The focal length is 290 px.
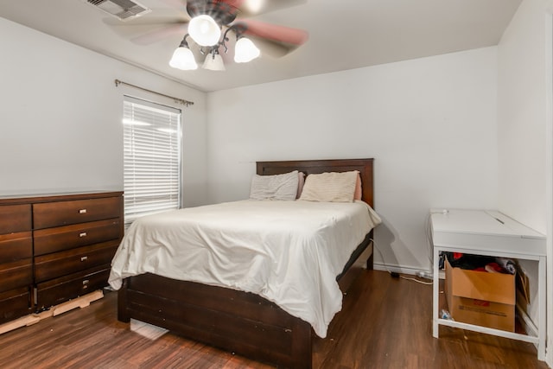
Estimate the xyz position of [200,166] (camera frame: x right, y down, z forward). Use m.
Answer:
(-1.15, -0.28, 4.39)

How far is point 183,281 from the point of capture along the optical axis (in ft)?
6.22

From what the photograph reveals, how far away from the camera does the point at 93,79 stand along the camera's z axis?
9.66 feet

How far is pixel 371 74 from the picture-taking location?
3.36 metres

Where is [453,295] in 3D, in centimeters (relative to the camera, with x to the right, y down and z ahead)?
(120, 76, 197)

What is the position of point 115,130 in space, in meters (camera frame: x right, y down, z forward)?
(-1.75, -0.59, 3.15)

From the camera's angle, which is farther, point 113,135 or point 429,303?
point 113,135

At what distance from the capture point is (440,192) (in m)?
3.07

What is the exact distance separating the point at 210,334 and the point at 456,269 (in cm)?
167

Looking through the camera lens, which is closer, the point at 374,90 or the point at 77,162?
the point at 77,162

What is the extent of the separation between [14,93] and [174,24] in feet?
5.21

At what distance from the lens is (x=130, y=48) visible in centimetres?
290

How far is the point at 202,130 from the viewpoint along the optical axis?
14.5 feet

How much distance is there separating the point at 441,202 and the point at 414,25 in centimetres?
175

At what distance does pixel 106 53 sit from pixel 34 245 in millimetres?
1994

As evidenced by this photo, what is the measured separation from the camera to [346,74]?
3.49m

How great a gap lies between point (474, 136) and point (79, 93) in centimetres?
395

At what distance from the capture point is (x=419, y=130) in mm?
3154

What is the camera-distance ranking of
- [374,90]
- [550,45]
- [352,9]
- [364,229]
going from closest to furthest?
[550,45] → [352,9] → [364,229] → [374,90]

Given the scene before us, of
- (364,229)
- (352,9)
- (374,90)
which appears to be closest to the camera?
(352,9)

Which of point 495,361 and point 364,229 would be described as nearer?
point 495,361

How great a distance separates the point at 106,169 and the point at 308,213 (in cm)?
223

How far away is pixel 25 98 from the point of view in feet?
8.04
